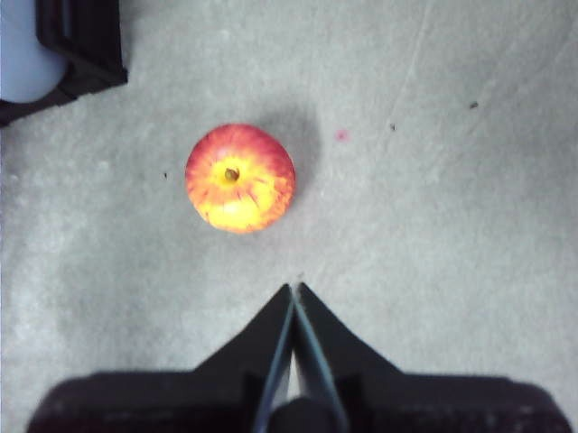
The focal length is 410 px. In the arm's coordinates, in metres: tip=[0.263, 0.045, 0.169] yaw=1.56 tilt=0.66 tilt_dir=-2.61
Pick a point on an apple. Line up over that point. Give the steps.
Apple: at (239, 178)
Going straight down, the gripper lands at: (381, 293)
Error right in the image ~ -0.079 m
Error up in the image ~ 0.073 m
Image right, in the arm's axes = (cos(yaw), sin(yaw)) = (cos(1.56), sin(1.56)) = (0.011, 1.000)
Image up, in the arm's axes = (-sin(yaw), cos(yaw)) = (-1.000, 0.011)
Move = error right * image right + error up * image up = -0.079 * (0.011, 1.000) + 0.073 * (-1.000, 0.011) = (-0.074, -0.078) m
Target = tip + move = (0.263, 0.045) + (-0.074, -0.078) = (0.189, -0.033) m
Length of the move = sqrt((-0.074)**2 + (-0.078)**2) = 0.108 m
Lined up before moving (within 0.02 m)? 0.108 >= 0.02, so no
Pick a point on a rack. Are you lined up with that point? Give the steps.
Rack: at (78, 40)
Going straight down, the gripper lands at: (381, 293)
Error right in the image ~ -0.239 m
Error up in the image ~ 0.208 m
Image right, in the arm's axes = (cos(yaw), sin(yaw)) = (cos(1.56), sin(1.56)) = (0.011, 1.000)
Image up, in the arm's axes = (-sin(yaw), cos(yaw)) = (-1.000, 0.011)
Move = error right * image right + error up * image up = -0.239 * (0.011, 1.000) + 0.208 * (-1.000, 0.011) = (-0.211, -0.237) m
Target = tip + move = (0.263, 0.045) + (-0.211, -0.237) = (0.052, -0.192) m
Length of the move = sqrt((-0.211)**2 + (-0.237)**2) = 0.317 m
Lined up (within 0.02 m)? 0.317 >= 0.02, so no
